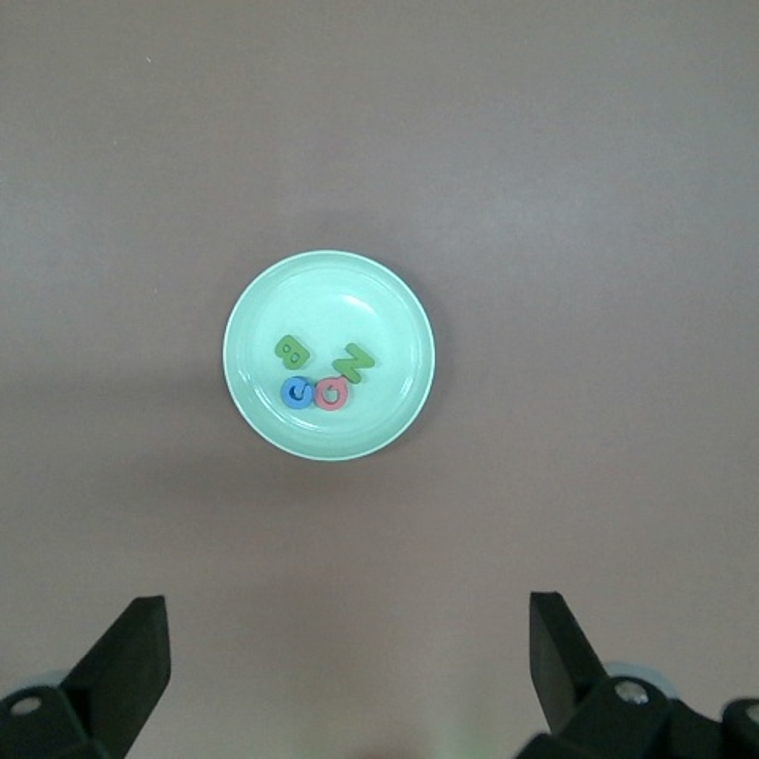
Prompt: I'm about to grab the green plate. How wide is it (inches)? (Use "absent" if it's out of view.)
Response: 7.8

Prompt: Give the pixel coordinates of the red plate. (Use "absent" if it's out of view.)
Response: absent

